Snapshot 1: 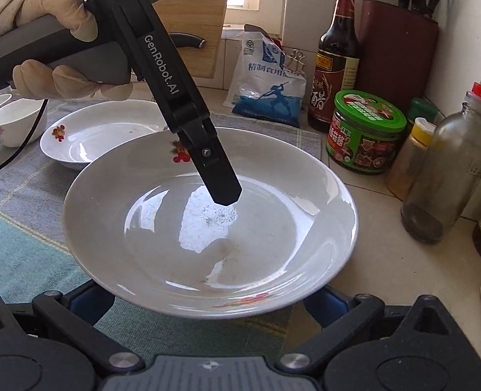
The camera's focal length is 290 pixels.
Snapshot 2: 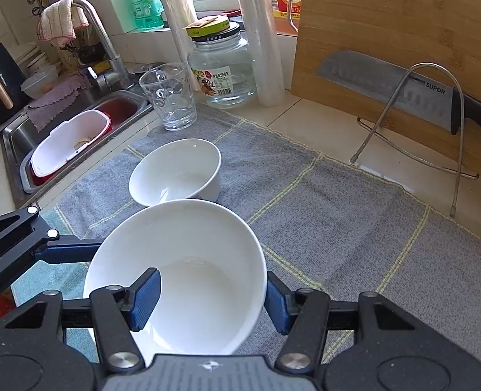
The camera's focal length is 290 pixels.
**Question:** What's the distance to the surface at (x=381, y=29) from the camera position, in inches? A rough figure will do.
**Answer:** 11 inches

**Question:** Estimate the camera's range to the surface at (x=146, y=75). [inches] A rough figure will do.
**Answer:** 17 inches

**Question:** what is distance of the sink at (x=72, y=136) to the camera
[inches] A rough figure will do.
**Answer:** 24 inches

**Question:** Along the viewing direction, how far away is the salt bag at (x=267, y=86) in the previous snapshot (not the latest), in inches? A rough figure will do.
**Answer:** 17 inches

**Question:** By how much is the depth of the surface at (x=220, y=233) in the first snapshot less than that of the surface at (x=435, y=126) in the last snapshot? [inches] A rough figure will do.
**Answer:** 4 inches

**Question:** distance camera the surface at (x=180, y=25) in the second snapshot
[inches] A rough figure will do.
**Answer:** 18 inches

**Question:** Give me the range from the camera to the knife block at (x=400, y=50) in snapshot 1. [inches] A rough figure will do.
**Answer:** 14 inches

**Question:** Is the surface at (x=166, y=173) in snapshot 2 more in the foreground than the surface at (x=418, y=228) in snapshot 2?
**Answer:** no

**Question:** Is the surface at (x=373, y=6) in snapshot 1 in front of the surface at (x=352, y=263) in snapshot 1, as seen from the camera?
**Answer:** no

